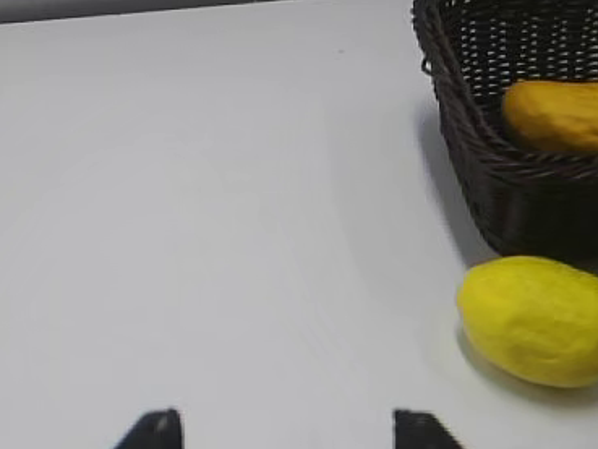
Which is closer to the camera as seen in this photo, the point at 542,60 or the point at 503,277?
the point at 503,277

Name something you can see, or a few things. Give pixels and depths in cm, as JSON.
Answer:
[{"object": "mango", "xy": [597, 115], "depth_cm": 46.1}, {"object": "basket", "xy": [464, 104], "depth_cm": 42.1}]

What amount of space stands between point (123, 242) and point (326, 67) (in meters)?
0.223

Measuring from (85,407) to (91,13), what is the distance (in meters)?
0.408

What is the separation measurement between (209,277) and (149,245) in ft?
0.150

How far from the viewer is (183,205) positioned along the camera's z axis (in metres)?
0.491

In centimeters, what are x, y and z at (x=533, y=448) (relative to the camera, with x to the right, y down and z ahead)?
(10.7, 10.3, 36.8)

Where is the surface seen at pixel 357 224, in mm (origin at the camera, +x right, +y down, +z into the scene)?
(35, 0, 478)

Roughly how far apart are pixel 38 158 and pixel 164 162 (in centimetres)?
8.6

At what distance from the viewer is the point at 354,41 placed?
62.8 centimetres

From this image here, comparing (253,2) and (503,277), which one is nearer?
(503,277)

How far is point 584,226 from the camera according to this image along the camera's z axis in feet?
1.371

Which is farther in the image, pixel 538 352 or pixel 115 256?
pixel 115 256

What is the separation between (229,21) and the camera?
65.3 centimetres

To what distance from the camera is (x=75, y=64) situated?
0.611m

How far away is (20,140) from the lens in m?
0.542

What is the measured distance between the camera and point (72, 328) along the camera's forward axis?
422 mm

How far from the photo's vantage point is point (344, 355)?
0.406m
